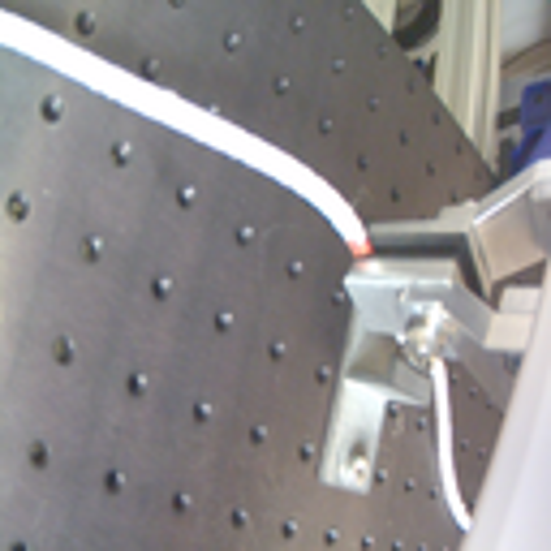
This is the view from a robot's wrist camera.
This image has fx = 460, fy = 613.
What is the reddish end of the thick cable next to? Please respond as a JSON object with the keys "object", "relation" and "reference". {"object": "reddish end of the thick cable", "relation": "next to", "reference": "silver bracket"}
At what distance from the camera does the spot at (58,393) appear? (in centimeters) about 12.5 cm
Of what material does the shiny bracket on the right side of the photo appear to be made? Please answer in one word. Metal
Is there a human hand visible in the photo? No, there is no human hand visible in the photo.
